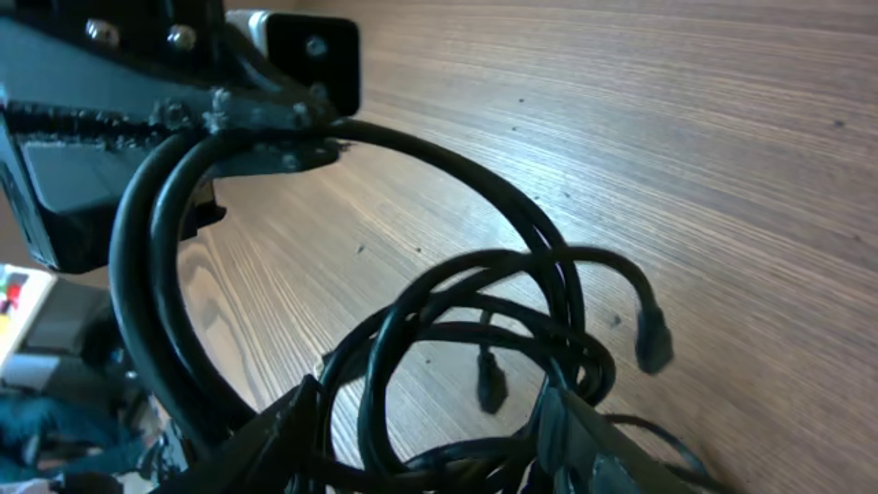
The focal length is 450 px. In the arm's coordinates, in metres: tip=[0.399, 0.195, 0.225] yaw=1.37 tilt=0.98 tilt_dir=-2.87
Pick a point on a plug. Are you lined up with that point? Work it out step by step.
Plug: at (491, 391)
Spot straight below the gripper: (646, 427)
Gap right in the picture ≈ -0.107 m
Gap up in the picture ≈ 0.026 m
Picture right, in the arm's axes = (cos(yaw), sin(yaw)) = (cos(1.37), sin(1.37)) = (0.199, 0.980)
Picture up, in the arm's axes = (-sin(yaw), cos(yaw)) = (-0.980, 0.199)
Move = gap right · picture right + gap up · picture up = -0.107 · (0.199, 0.980) + 0.026 · (-0.980, 0.199) = (-0.047, -0.100) m
Target = tip + move = (0.399, 0.195) + (-0.047, -0.100) = (0.352, 0.095) m
Length of the move = √((-0.047)² + (-0.100)²) = 0.110 m
Lined up (within 0.02 m)? 0.110 ≥ 0.02, so no
